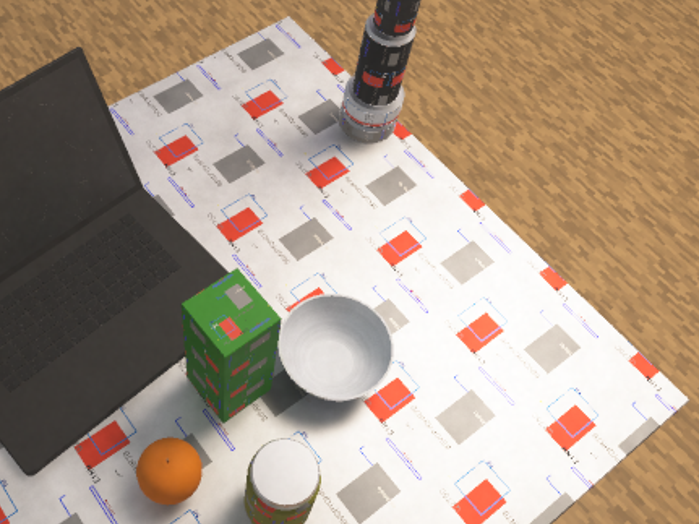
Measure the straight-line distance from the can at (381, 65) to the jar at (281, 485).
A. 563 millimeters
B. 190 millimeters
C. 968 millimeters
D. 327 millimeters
A
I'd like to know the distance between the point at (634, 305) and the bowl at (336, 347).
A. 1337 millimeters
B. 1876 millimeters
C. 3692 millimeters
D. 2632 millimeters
A
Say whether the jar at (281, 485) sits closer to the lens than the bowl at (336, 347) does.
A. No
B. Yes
B
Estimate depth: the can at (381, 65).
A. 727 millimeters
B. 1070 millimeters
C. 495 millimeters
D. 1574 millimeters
B
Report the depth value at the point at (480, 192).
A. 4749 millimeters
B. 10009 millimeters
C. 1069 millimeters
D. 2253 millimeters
D
